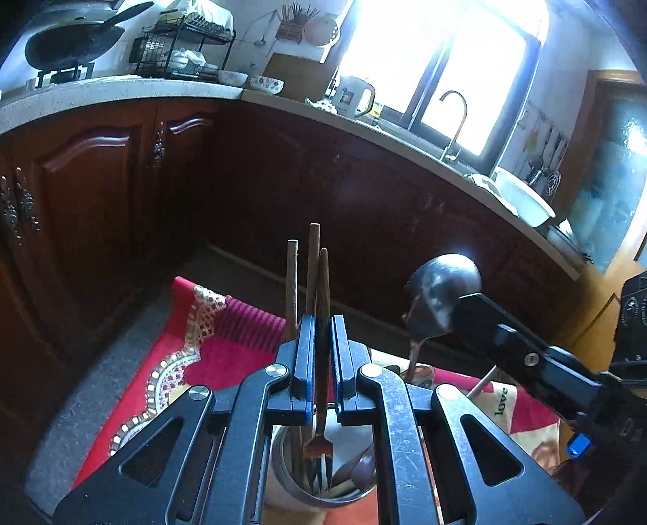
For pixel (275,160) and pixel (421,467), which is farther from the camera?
Pixel (275,160).

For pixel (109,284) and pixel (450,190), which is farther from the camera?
Pixel (450,190).

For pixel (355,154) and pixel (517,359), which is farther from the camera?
Pixel (355,154).

